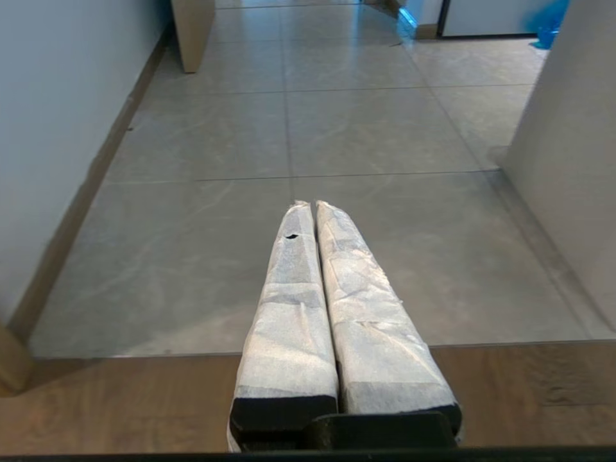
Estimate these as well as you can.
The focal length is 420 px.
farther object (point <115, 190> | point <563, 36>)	Point <115, 190>
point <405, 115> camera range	164.6 centimeters
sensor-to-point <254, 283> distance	100.0 centimeters
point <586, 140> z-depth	101.0 centimeters
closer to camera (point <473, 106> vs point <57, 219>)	Point <57, 219>
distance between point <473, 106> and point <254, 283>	123.2 centimeters
